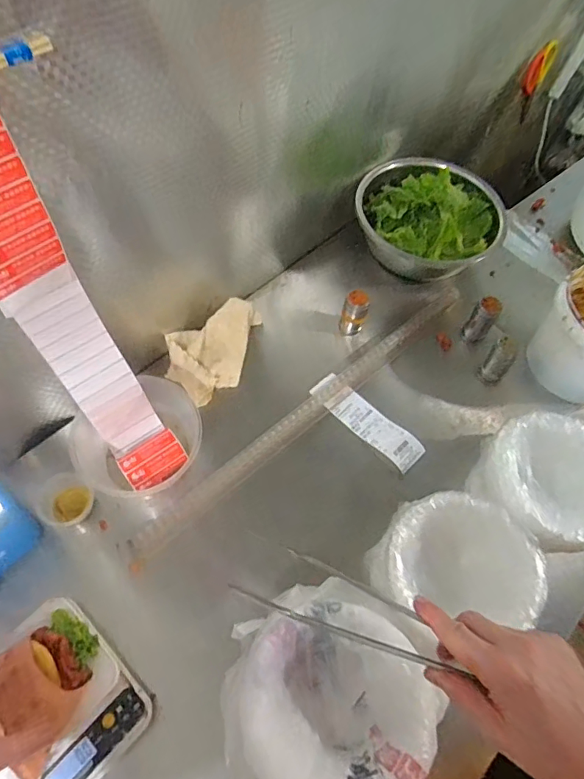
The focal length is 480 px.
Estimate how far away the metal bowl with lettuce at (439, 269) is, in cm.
90.5
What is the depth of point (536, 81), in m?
1.03
